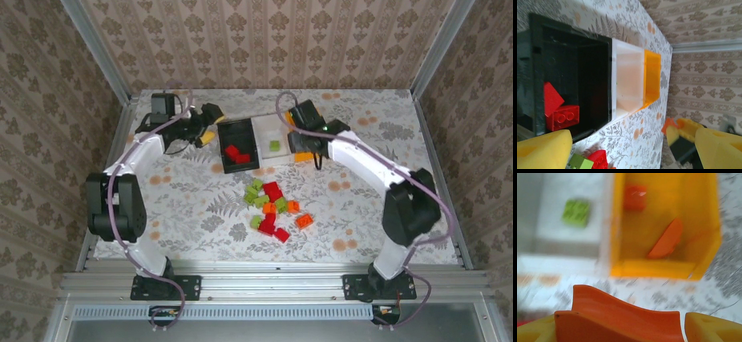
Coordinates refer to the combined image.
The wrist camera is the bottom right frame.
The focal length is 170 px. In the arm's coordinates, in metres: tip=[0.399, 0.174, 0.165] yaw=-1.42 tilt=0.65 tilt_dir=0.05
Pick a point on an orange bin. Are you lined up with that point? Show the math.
Orange bin: at (660, 268)
Where the gripper would land, going straight down: (628, 320)
Gap right in the image ≈ 0.049 m
Gap up in the image ≈ 0.044 m
Image right, in the arm's axes = (cos(yaw), sin(yaw)) = (cos(-1.42), sin(-1.42)) = (0.150, -0.989)
Image up, in the arm's axes = (-sin(yaw), cos(yaw)) = (0.989, 0.150)
Move = gap right × image right + gap up × image up = 0.049 × (0.150, -0.989) + 0.044 × (0.989, 0.150) = (0.051, -0.042) m
Goal = tip + move = (0.399, 0.174) + (0.051, -0.042) = (0.450, 0.132) m
Length of the move = √(0.051² + (-0.042)²) = 0.066 m
Lined up (within 0.02 m)? 0.066 ≥ 0.02, so no
